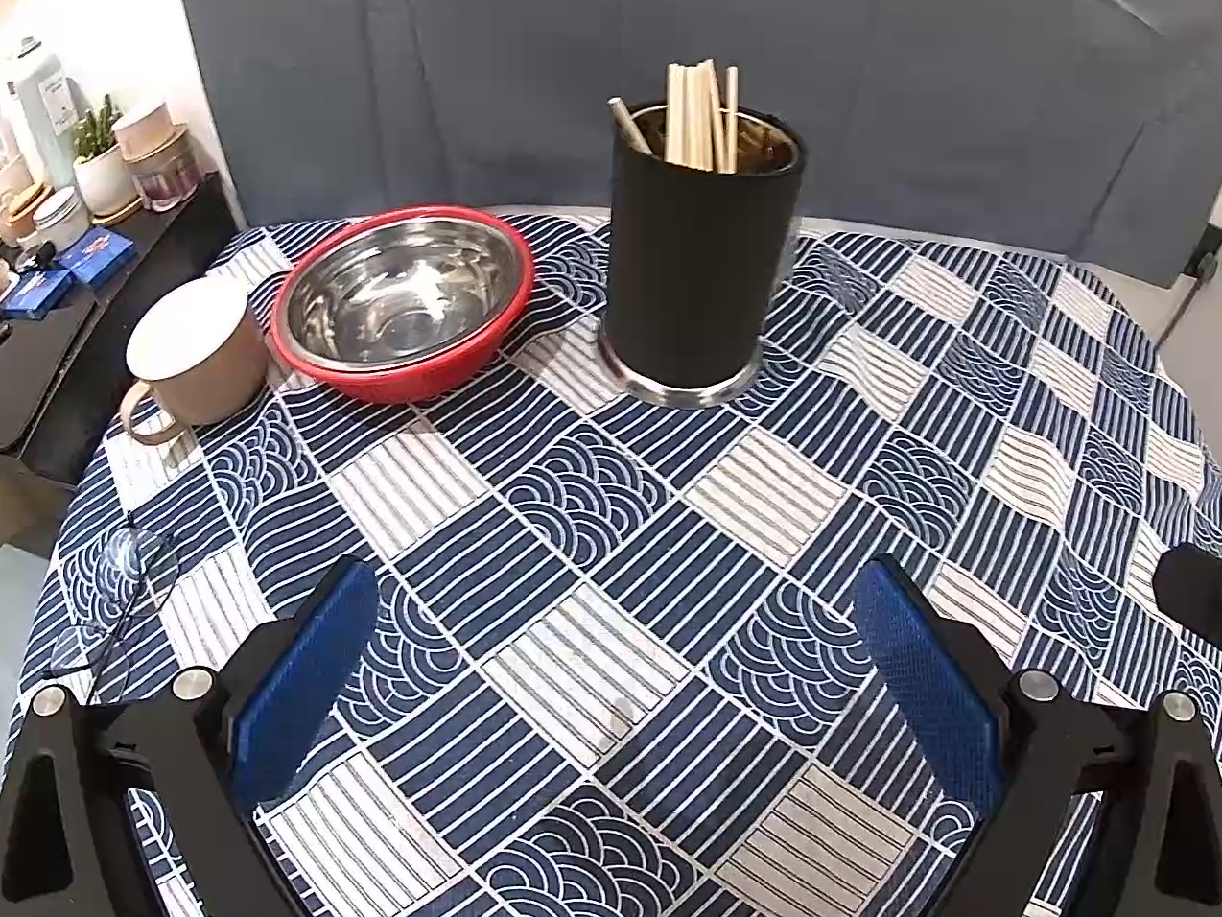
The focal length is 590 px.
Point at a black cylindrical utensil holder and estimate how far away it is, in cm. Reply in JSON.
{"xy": [697, 244], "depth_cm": 30.2}
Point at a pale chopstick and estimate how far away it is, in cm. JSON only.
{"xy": [617, 105], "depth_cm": 27.8}
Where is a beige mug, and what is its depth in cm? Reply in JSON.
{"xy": [196, 352], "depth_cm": 30.9}
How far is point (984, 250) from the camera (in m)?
0.529
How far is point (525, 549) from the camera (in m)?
0.312
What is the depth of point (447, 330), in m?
0.398
